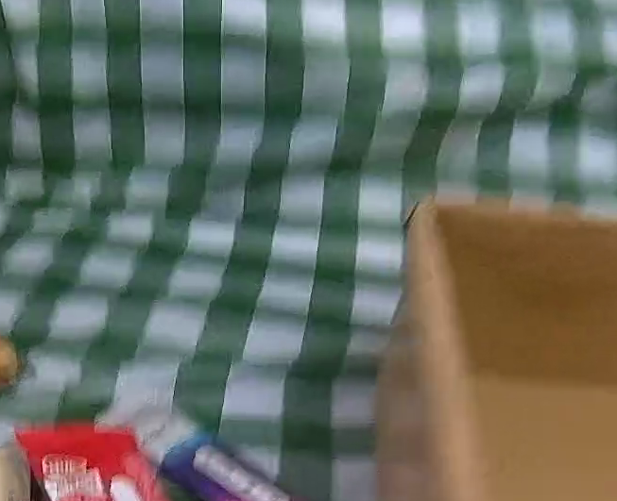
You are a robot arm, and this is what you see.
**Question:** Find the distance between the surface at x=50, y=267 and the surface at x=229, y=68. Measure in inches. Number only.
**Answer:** 7.8

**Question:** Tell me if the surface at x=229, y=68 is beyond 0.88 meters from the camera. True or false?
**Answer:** False

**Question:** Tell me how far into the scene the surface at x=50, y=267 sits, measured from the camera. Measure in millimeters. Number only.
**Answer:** 465

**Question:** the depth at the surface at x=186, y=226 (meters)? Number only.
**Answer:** 0.526

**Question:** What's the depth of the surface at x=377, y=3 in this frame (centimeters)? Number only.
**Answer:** 52.3

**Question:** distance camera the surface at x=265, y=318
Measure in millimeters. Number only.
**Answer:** 441

